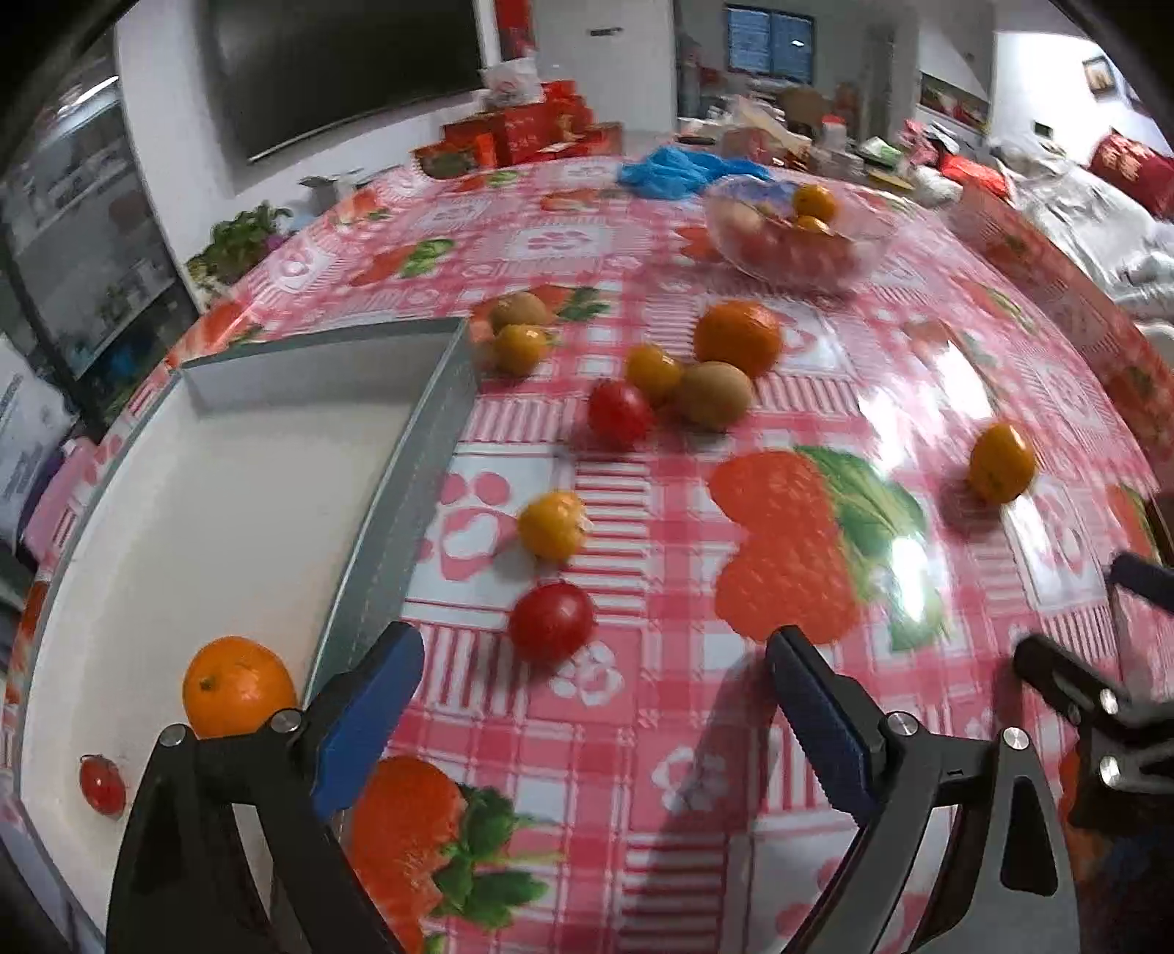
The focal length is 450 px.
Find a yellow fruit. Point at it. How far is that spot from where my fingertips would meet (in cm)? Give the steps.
Where the fingertips would meet: pixel (590, 620), depth ≈ 13.1 cm
Yellow fruit: pixel (552, 525), depth ≈ 13.0 cm
Ahead = object depth - fingertip depth = 13.0 - 13.1 = -0.1 cm
Right of the fingertips ≈ -1.1 cm
Down from the fingertips ≈ -2.8 cm
Distance = sqrt(ahead^2 + right^2 + down^2) = sqrt((-0.1)^2 + (-1.1)^2 + (-2.8)^2) = 3.0 cm
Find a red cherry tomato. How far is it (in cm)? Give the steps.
Position in the image: (552, 621)
Edge pixels: (515, 647), (589, 597)
Size in pixels = sqrt((589 - 515)^2 + (647 - 597)^2) = 89 px
Real size ≈ 2.3 cm
Depth = focal length * real size / size in pixels = 450 * 2.3 / 89 = 11.6 cm
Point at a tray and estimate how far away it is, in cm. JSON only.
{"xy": [271, 501], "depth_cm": 16.0}
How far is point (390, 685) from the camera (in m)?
0.091
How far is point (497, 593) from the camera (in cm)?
13.5
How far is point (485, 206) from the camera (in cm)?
38.2
